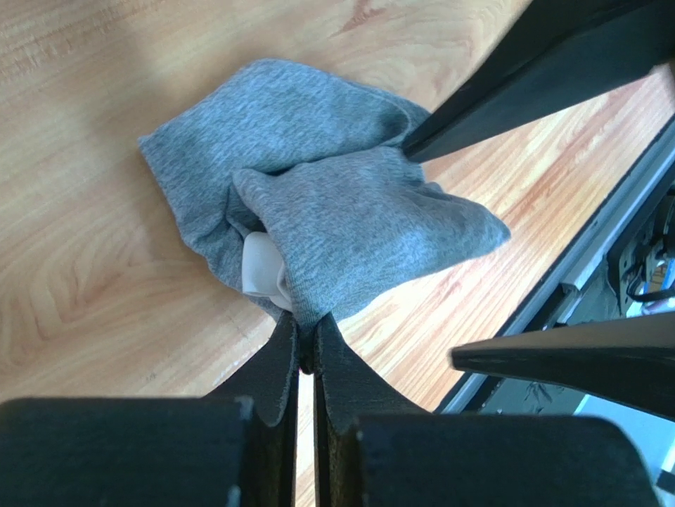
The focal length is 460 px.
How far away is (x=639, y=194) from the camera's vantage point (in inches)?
15.73

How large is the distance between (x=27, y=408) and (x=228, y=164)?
0.11 meters

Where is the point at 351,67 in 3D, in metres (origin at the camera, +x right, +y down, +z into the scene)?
(0.005, -0.070, 0.174)

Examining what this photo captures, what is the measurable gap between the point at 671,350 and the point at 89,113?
0.484 ft

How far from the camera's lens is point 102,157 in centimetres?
12.2

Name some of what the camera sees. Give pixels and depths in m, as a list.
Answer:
- underwear [330, 211]: 0.131 m

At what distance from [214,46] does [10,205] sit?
0.240ft

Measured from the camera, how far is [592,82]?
0.13m

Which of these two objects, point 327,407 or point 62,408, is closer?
point 62,408

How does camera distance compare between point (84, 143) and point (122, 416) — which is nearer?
point (122, 416)

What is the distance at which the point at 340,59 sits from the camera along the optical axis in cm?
17.0

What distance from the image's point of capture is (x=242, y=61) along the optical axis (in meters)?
0.14

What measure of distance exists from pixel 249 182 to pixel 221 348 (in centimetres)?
6.5

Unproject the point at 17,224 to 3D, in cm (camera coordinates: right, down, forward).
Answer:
(-8.2, -0.7, 11.2)

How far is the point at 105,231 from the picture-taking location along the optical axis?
0.13m

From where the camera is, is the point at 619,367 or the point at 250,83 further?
the point at 250,83

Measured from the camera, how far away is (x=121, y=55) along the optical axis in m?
0.12

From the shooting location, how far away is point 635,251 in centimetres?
39.8
